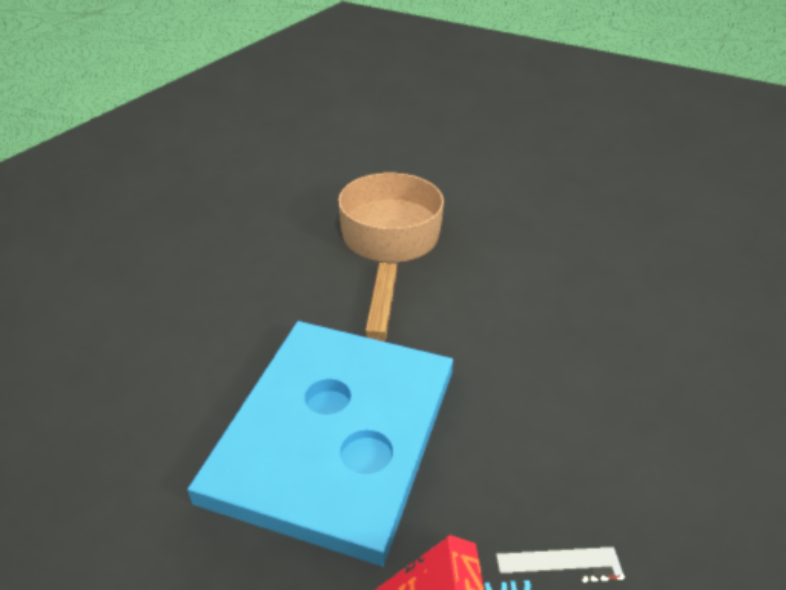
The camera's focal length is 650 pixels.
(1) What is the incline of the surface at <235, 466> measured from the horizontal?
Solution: 0 deg
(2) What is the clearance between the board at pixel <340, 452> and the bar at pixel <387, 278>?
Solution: 9 millimetres
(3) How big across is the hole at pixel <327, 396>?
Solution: 22 millimetres
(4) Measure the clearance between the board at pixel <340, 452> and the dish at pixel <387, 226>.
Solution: 77 millimetres
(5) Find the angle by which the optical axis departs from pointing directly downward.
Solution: 50 deg
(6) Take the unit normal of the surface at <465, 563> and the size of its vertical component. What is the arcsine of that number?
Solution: 55 deg
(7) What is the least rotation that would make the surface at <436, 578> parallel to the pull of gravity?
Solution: 35 deg
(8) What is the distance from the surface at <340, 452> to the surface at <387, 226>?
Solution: 182 millimetres
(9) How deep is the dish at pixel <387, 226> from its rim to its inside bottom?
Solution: 20 millimetres
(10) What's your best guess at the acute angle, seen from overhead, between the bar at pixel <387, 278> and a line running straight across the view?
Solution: 84 deg
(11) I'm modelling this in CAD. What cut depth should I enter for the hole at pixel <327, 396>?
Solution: 9 millimetres
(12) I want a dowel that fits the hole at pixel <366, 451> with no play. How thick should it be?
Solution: 23 millimetres
